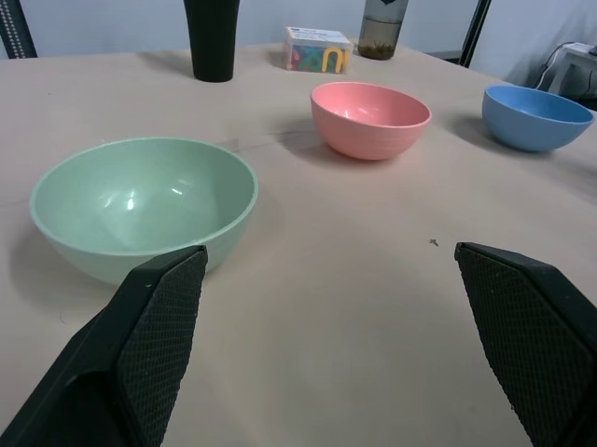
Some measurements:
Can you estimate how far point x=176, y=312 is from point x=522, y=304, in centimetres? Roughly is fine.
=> 7
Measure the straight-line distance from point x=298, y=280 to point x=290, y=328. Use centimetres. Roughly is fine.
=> 4
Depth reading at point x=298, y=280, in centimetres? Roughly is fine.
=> 25
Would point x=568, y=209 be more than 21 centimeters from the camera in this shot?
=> Yes
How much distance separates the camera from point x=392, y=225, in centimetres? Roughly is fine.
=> 31
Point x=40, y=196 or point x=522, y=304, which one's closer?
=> point x=522, y=304
